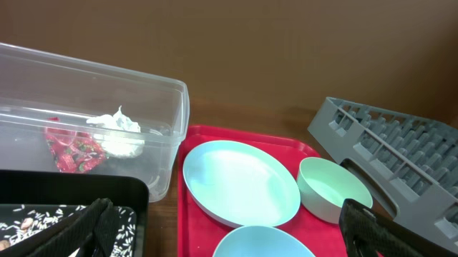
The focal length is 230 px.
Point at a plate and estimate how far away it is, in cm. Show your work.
Location: (242, 185)
Edge pixels: (186, 184), (296, 184)
Span in pixels = 296 - 186 = 110 px
True span ~ 17.6 cm
Distance from the camera = focal length * true span / span in pixels = 230 * 17.6 / 110 = 36.8 cm
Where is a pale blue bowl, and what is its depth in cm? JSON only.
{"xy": [253, 241], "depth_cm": 25.2}
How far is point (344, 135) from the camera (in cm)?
52.0
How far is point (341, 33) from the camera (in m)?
0.601
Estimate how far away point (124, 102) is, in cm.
39.9
